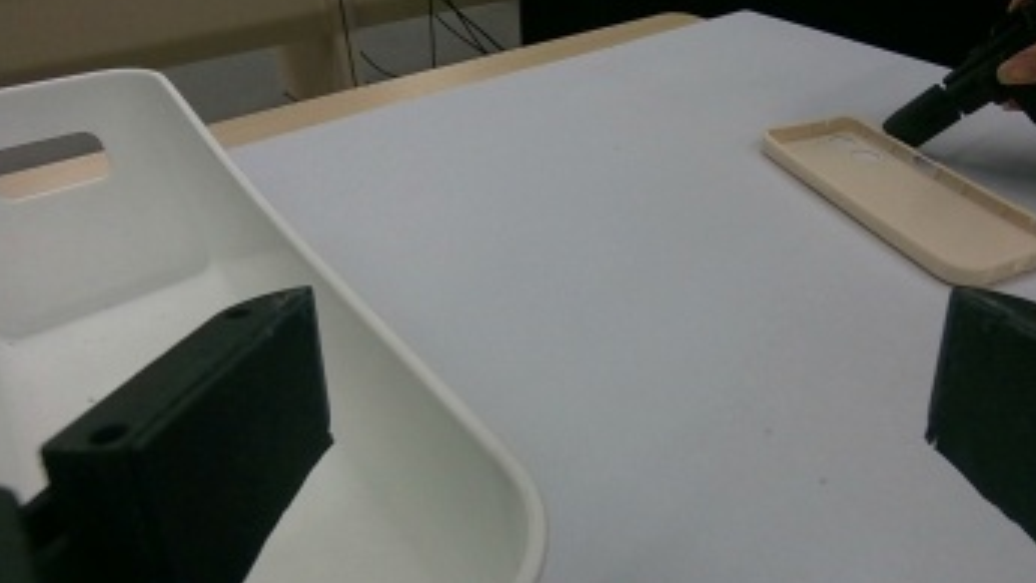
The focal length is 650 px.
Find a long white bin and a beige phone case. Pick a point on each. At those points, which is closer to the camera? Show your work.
Long white bin: at (91, 268), depth ≈ 27.8 cm
Beige phone case: at (962, 232), depth ≈ 35.4 cm
Depths: 27.8 < 35.4
Closer: long white bin
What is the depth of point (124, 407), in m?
0.06
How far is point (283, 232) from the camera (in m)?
0.17
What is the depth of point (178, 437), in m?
0.06
